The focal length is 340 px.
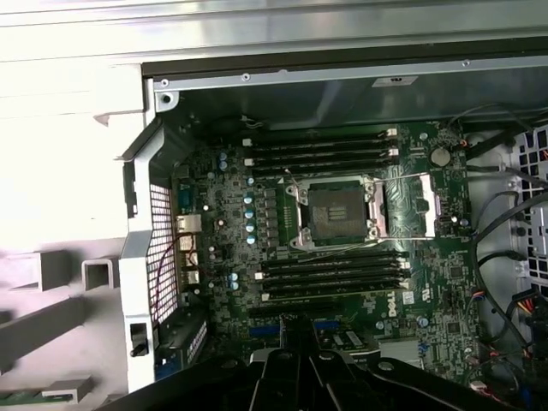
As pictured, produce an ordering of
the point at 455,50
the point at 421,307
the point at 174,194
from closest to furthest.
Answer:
the point at 455,50 < the point at 174,194 < the point at 421,307

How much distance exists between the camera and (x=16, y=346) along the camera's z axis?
0.865 feet

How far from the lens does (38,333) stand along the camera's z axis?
0.292 m

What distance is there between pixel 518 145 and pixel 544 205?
0.083 m

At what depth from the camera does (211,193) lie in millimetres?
355

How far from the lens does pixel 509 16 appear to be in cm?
37.2

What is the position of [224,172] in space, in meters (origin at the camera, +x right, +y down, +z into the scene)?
(-0.050, -0.041, 0.355)

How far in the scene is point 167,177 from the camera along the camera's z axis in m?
0.311

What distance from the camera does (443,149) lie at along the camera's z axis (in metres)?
0.354

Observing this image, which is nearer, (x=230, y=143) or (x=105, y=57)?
(x=230, y=143)

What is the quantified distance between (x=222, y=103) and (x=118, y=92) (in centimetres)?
7.9

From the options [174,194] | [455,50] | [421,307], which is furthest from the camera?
[421,307]

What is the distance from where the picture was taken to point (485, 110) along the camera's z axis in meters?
0.334

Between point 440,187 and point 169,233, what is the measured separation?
0.280 m

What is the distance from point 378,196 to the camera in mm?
346

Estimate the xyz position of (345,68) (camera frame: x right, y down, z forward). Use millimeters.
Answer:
(45, -89, 209)

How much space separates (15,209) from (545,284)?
22.15 inches

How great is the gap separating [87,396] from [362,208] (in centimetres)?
35.6

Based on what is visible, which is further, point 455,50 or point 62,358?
point 62,358

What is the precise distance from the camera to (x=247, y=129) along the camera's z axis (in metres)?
0.341

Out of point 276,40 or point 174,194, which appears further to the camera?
point 276,40

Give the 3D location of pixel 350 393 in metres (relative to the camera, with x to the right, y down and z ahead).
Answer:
(0.021, 0.048, 0.089)

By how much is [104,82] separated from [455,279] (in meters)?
0.364
